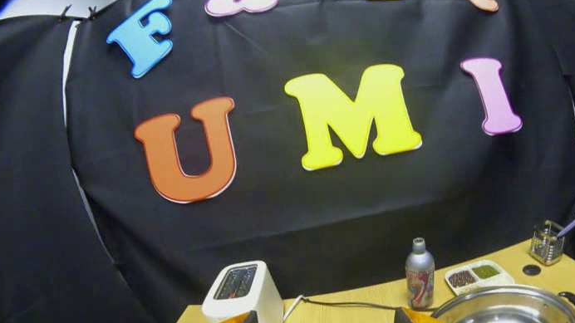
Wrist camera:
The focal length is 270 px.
Which of point column 338, row 260 and point column 513, row 273 is at the greater distance from the camera?
=> point column 338, row 260
How far away does point column 324, row 152 sit from the point where this was shot? [inches] A rough figure will do.
=> 27
Roughly how far is point column 349, row 67 from point column 324, row 152 in the actual scene? [inches] A rough figure will do.
=> 11
From this vantage point, how far off is point column 349, row 67? [inches] A rough figure will do.
=> 27
